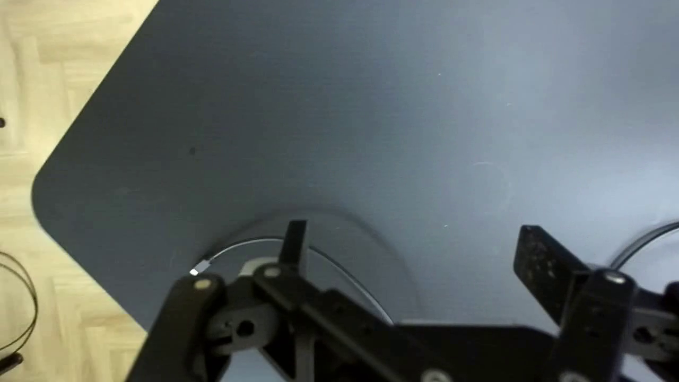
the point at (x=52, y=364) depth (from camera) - 61 in.
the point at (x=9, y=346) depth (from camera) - 61 in.
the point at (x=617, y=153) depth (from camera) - 14 in.
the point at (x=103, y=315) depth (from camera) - 58 in.
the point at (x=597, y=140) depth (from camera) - 14 in.
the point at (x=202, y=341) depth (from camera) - 3 in.
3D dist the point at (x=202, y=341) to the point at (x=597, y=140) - 15 in.
